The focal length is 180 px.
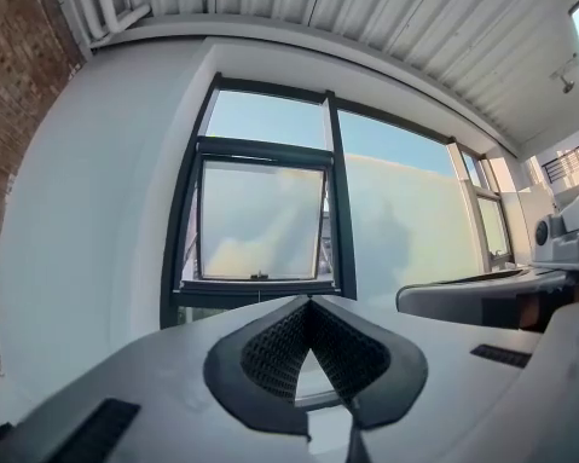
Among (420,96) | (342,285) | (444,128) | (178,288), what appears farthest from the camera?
(444,128)

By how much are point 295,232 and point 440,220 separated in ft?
4.221

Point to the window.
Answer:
(260, 219)

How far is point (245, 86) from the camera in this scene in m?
1.150

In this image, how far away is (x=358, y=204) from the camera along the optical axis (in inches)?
45.77

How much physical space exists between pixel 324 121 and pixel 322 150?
1.205ft

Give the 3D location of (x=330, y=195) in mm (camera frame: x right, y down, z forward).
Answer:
(249, -218, 1070)

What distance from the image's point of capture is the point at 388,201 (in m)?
1.222

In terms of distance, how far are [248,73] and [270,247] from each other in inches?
51.92

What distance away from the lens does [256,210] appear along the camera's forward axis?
117.8cm

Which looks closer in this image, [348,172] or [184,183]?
[184,183]

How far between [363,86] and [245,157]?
113.6cm

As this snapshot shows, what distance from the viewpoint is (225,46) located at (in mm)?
844

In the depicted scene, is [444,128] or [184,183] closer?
[184,183]

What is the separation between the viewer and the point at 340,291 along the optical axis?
942mm

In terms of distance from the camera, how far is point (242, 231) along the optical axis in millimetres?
1182

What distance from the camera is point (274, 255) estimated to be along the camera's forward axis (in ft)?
4.099

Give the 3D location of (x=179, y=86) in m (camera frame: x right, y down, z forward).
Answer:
(-0.601, -0.735, 0.710)
